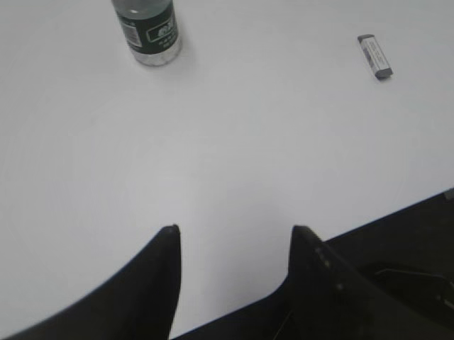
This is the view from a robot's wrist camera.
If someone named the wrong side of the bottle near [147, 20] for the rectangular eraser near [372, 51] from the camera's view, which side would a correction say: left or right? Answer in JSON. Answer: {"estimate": "right"}
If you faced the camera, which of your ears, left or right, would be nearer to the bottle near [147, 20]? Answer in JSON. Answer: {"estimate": "right"}
